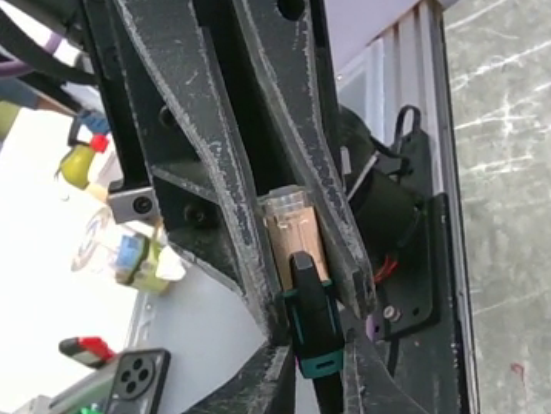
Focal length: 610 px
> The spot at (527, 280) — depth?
It's about 38.3 cm away.
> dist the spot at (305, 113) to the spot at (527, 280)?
They're about 29.6 cm apart.
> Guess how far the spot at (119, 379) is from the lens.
Depth: 76.1 cm.
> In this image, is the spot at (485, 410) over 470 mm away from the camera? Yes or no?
No
